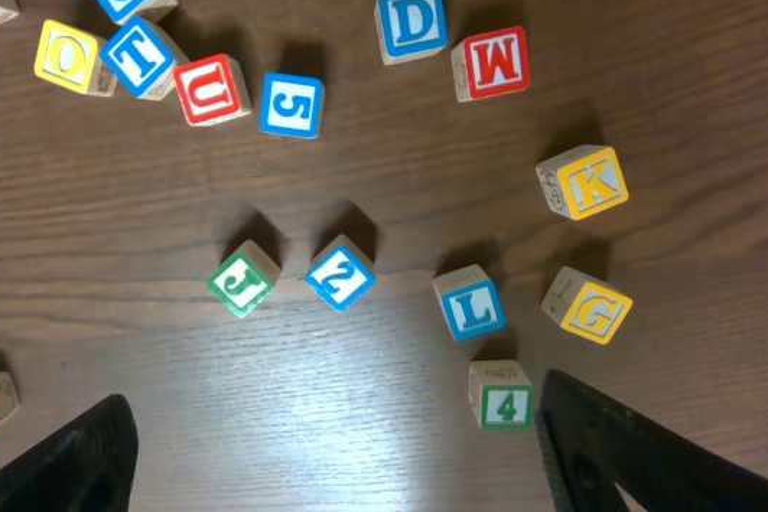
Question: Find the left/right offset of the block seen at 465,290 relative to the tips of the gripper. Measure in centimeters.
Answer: right 7.9 cm

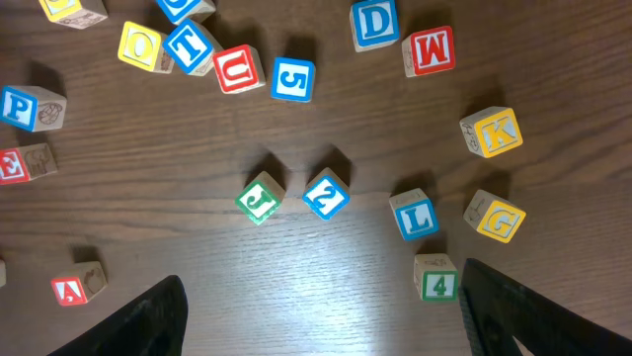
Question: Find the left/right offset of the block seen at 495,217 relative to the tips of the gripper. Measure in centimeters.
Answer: right 14.8 cm

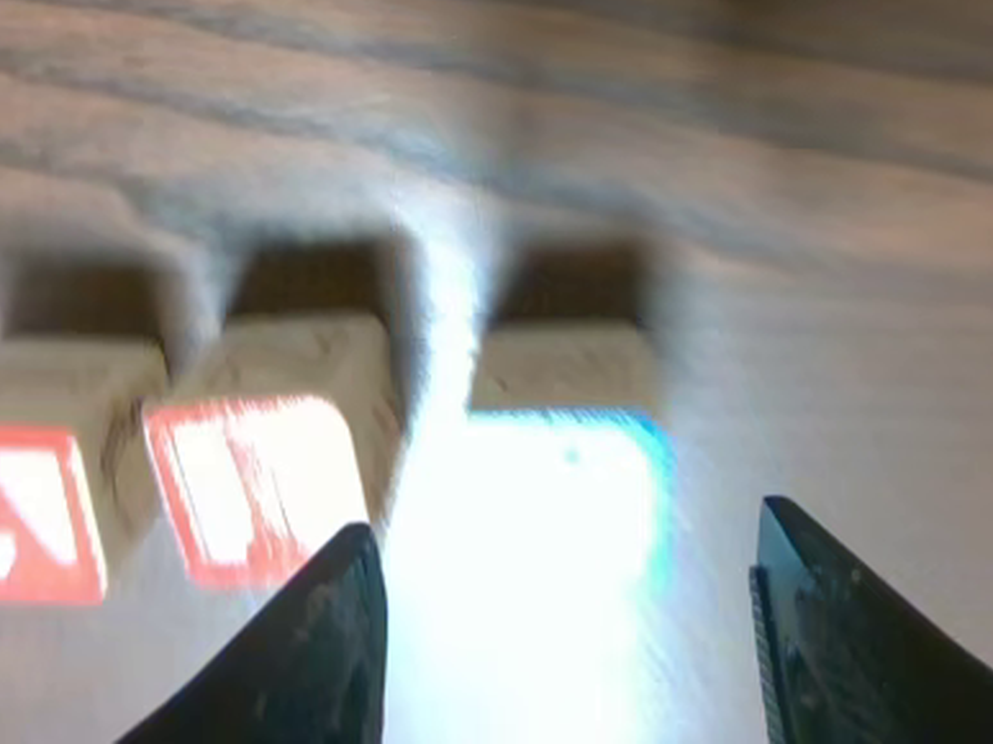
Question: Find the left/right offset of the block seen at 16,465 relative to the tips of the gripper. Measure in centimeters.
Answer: left 7.7 cm

